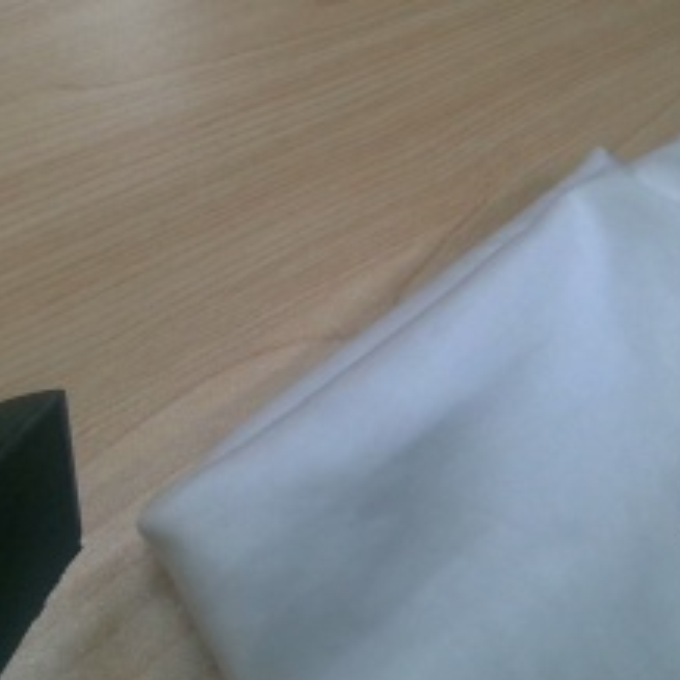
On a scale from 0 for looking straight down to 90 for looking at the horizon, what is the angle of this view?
about 33°
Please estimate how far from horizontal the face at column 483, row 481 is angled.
about 5°
